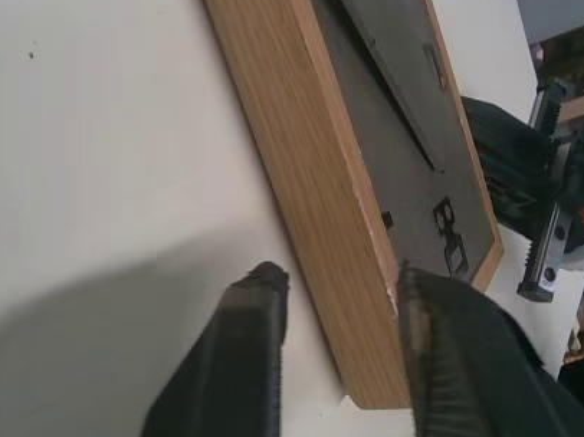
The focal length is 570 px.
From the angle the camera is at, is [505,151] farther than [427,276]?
Yes

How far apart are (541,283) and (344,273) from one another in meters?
0.13

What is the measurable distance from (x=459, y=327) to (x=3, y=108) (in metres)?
0.08

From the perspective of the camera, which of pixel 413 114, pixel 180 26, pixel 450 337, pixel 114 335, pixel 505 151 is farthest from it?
pixel 505 151

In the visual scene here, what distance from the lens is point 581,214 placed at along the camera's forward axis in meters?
0.23

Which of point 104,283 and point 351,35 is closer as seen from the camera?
point 104,283

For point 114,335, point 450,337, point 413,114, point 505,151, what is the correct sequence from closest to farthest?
point 450,337, point 114,335, point 413,114, point 505,151

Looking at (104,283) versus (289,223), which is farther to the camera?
(289,223)

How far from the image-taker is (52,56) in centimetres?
10.0

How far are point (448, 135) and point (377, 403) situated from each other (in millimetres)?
109

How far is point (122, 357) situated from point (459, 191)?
0.15m

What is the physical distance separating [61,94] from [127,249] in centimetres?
3.0

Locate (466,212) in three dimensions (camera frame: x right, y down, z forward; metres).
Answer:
(0.066, -0.002, 0.217)

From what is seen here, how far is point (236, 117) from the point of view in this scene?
0.456 feet

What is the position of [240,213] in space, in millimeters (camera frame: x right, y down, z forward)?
(-12, -1, 134)

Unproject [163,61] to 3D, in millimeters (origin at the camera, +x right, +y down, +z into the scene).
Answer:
(-28, -34, 123)

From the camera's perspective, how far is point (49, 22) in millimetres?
101

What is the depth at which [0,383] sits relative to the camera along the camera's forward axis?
8.0 cm

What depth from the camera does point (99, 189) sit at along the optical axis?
10.2 centimetres

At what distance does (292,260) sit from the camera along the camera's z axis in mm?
146

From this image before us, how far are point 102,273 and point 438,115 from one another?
0.15 meters

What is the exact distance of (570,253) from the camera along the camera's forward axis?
0.804ft

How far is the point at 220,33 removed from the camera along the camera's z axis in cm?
13.6
